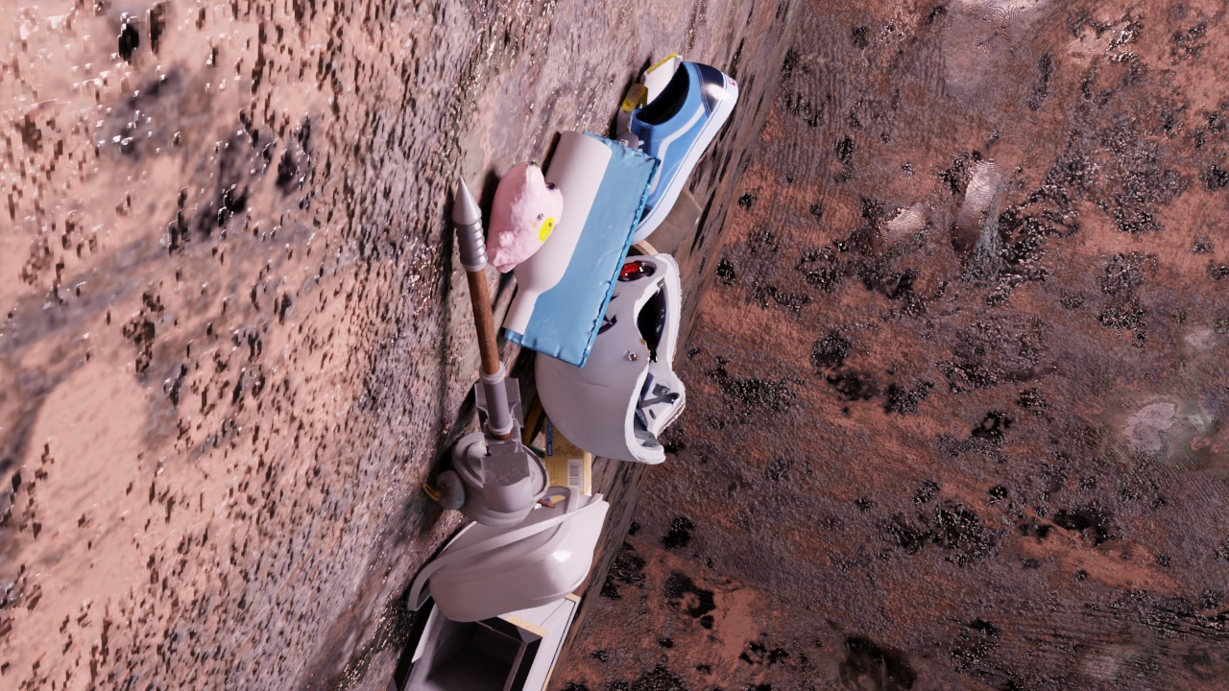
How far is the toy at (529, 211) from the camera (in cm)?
74.6
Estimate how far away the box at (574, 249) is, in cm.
89.9
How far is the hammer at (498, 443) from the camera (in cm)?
75.2
